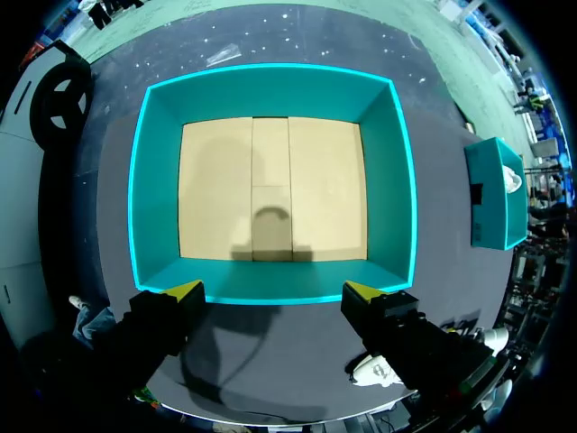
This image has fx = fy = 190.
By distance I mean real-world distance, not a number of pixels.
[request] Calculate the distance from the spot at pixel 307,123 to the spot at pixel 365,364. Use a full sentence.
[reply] A string stretched from the spot at pixel 307,123 to the spot at pixel 365,364 would measure 0.533 m.
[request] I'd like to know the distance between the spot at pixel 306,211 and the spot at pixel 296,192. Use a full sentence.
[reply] The distance of the spot at pixel 306,211 from the spot at pixel 296,192 is about 0.037 m.
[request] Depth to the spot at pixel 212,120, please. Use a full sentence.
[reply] The camera is separated from the spot at pixel 212,120 by 0.320 m.
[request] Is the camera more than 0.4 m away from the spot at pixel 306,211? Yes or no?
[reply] No
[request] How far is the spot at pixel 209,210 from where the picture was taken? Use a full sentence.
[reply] The camera is separated from the spot at pixel 209,210 by 0.325 m.
